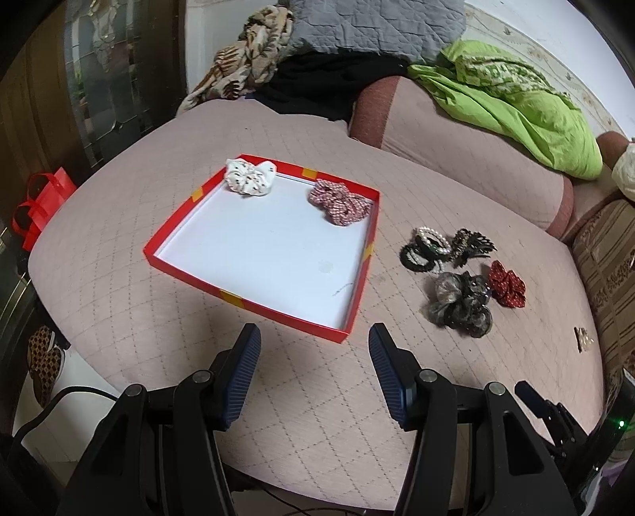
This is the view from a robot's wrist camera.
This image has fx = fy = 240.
Tell me the distance from the viewpoint to the surface at [366, 151].
Answer: about 55.3 centimetres
Along the camera's depth axis, how much farther is the surface at [287, 326] than the surface at [312, 453]?
Answer: about 7.4 centimetres
Find the real distance, not the image one, between the surface at [303, 220] and the surface at [312, 453].
Answer: about 29.8 centimetres
Can you tell how far the surface at [345, 167] is from the camera?
Answer: about 48.1 centimetres
What is the distance between the camera and the surface at [489, 285]?
Answer: about 31.8 centimetres
Tell which is farther away: the surface at [303, 220] or the surface at [466, 445].
Answer: the surface at [303, 220]
What is the direct line distance between the surface at [287, 326] and the surface at [489, 285]?
Answer: about 31.6 centimetres
Now find how far the surface at [345, 167] is from the surface at [366, 151].
Answer: about 12.4 centimetres
